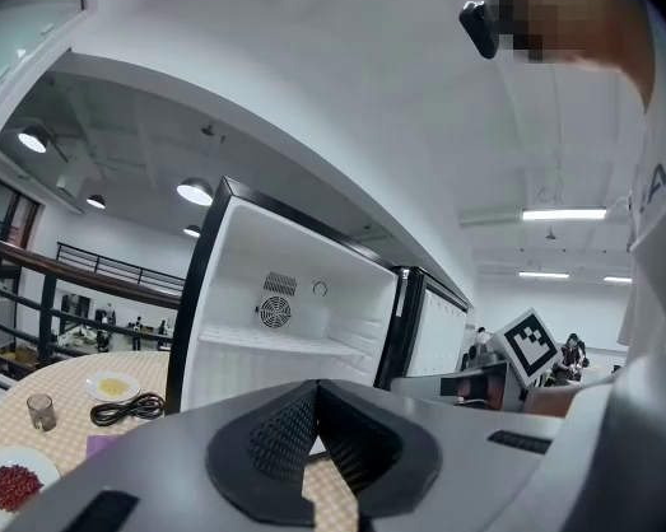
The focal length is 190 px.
Can you tell me which is farther away, the spot at pixel x=427, y=141 or the spot at pixel x=296, y=130?
The spot at pixel x=427, y=141.
Can you tell me which is farther away, the spot at pixel x=460, y=148 or the spot at pixel x=324, y=245?
The spot at pixel x=460, y=148.
Can you tell me which is farther away, the spot at pixel x=217, y=309 or the spot at pixel x=470, y=225?
The spot at pixel x=470, y=225.
Taking 0.2 m as the threshold, is the spot at pixel x=400, y=344 beyond it from the camera?
Yes.
